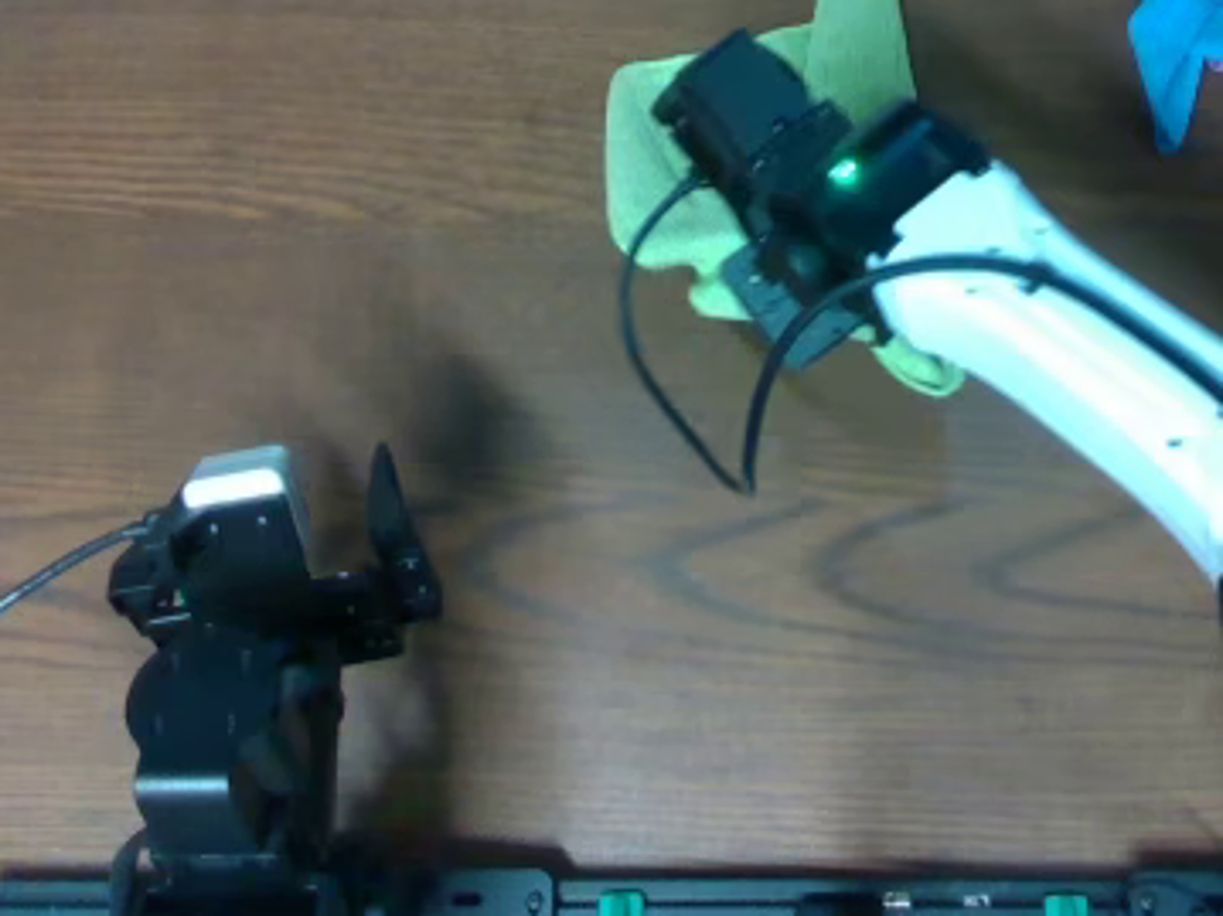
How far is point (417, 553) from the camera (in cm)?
72.7
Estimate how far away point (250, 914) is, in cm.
60.5
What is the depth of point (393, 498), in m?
0.731
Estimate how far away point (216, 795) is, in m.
0.562
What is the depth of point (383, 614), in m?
0.712
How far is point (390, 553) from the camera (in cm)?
72.3
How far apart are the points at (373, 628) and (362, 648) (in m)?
0.018
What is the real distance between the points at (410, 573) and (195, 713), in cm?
15.6
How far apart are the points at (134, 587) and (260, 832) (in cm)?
15.8
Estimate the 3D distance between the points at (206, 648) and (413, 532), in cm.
13.1
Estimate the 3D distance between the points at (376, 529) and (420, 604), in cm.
5.6
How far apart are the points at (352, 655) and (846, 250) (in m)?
0.341
